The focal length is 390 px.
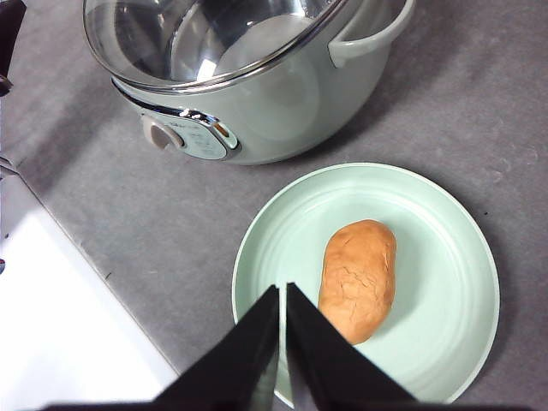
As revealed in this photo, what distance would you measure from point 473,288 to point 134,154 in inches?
14.28

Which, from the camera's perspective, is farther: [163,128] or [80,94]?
[80,94]

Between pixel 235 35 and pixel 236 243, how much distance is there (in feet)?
0.749

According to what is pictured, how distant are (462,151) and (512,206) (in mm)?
60

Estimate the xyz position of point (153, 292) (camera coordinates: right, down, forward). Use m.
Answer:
(-0.123, 0.085, 0.375)

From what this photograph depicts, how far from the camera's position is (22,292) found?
42.3cm

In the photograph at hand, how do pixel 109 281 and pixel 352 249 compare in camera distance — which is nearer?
pixel 352 249

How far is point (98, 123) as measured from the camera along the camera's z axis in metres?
0.472

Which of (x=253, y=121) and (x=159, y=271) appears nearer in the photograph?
(x=253, y=121)

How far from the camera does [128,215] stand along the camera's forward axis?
0.414 m

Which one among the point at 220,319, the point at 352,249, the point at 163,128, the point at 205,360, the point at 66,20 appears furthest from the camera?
the point at 66,20

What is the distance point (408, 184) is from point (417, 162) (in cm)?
3.5

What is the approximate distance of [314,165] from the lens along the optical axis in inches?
14.45

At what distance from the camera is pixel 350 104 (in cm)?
31.8

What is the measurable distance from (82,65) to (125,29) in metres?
0.219

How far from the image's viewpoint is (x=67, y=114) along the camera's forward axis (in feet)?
1.622

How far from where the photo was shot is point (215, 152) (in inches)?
12.70

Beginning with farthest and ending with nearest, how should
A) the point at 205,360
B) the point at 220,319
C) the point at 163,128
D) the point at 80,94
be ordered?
the point at 80,94, the point at 220,319, the point at 163,128, the point at 205,360

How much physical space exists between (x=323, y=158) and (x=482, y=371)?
8.35 inches

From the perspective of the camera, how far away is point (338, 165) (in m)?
0.333

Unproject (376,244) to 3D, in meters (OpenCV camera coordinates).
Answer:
(0.066, 0.028, 0.271)

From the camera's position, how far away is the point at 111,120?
1.532 ft

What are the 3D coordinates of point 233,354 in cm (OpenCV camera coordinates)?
(-1.0, 3.1, 8.1)
